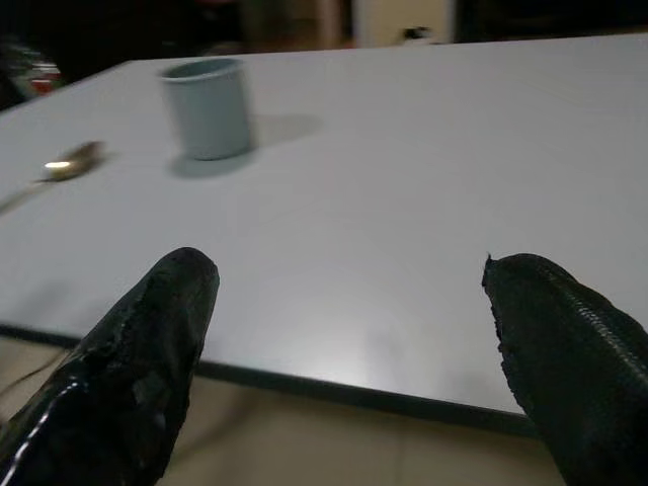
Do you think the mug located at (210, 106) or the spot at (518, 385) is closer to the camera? The spot at (518, 385)
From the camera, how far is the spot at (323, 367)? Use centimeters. 17.9 centimeters
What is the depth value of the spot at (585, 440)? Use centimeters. 6.7 centimeters
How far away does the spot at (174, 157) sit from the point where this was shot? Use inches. 14.4 inches
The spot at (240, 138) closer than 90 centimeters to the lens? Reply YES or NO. YES
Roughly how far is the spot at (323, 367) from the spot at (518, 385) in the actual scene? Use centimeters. 10.5 centimeters
